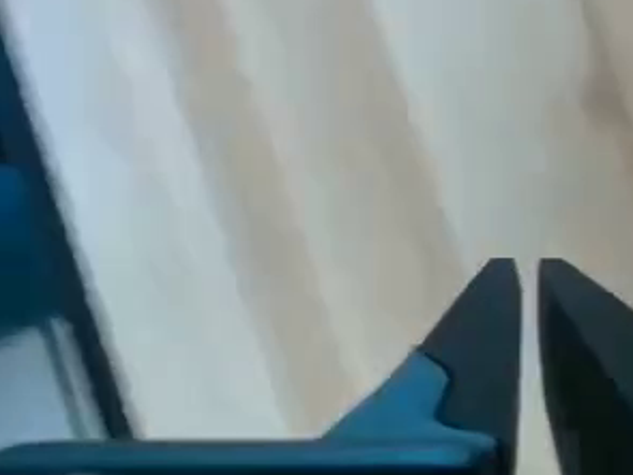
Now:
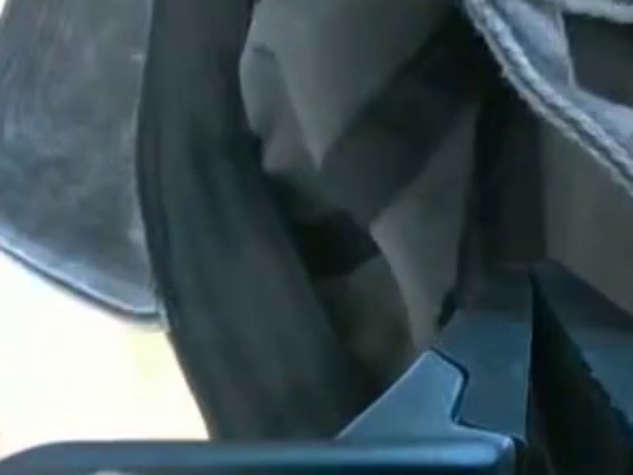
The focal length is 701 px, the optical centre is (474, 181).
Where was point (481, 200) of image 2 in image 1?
out of view
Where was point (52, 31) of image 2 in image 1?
out of view
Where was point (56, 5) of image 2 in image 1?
out of view
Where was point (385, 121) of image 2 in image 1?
out of view
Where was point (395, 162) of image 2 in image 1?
out of view
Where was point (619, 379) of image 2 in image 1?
on the gripper
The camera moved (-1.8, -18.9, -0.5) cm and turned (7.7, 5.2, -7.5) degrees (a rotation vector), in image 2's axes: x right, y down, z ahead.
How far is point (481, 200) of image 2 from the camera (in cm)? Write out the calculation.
Match in image 1: out of view, so can't triangulate
Estimated depth ≈ 13.6 cm
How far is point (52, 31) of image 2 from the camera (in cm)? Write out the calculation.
Match in image 1: out of view, so can't triangulate
Estimated depth ≈ 17.2 cm
